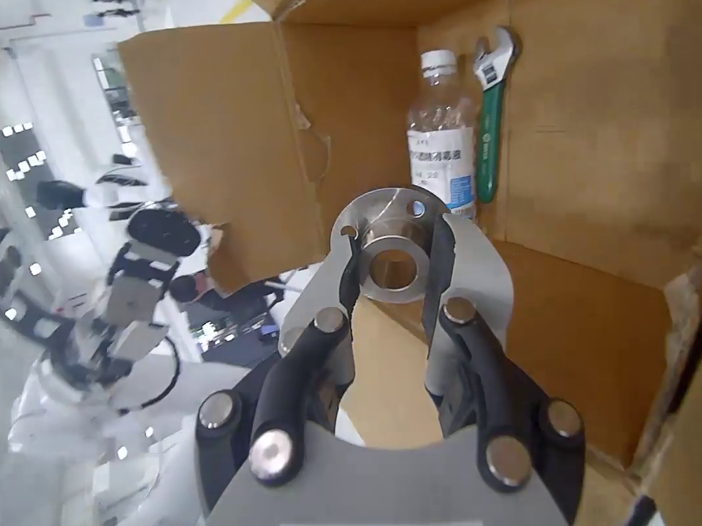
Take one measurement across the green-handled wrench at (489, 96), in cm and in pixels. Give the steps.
Real size ~ 13.4 cm
Edges: (476, 182), (501, 27)
Apparent size = sqrt((501 - 476)**2 + (182 - 27)**2) = 157 px
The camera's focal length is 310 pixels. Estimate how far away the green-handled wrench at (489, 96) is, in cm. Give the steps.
Depth = focal length * real size / apparent size = 310 * 13.4 / 157 = 26.5 cm
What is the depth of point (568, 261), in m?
0.28
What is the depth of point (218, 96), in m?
0.26
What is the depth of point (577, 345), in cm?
18.9
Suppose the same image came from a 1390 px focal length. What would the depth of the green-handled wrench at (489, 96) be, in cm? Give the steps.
Depth = focal length * real size / apparent size = 1390 * 13.4 / 157 = 118.6 cm
